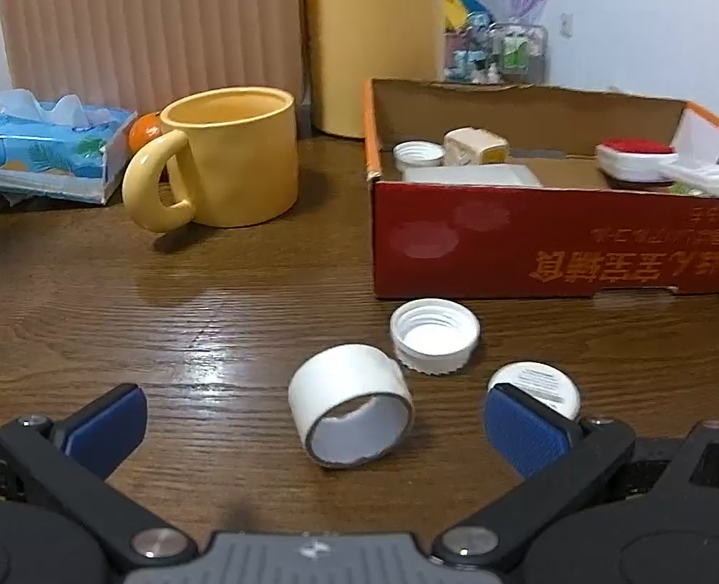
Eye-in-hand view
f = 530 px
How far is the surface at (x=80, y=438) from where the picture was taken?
0.097 m
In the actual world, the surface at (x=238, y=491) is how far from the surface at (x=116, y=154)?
0.312 m
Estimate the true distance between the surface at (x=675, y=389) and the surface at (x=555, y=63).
1.903 m
